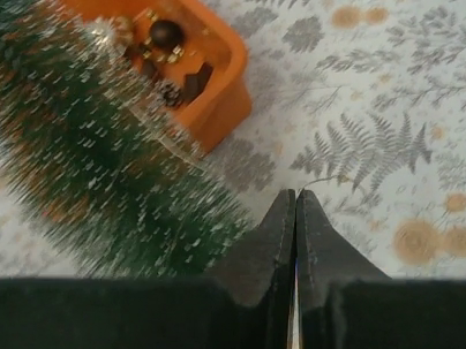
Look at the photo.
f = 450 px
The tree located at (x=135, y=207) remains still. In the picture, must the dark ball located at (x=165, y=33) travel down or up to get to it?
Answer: Down.
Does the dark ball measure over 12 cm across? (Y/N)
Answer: N.
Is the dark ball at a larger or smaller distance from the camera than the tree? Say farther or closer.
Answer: Farther.
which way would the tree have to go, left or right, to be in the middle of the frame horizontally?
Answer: Right.
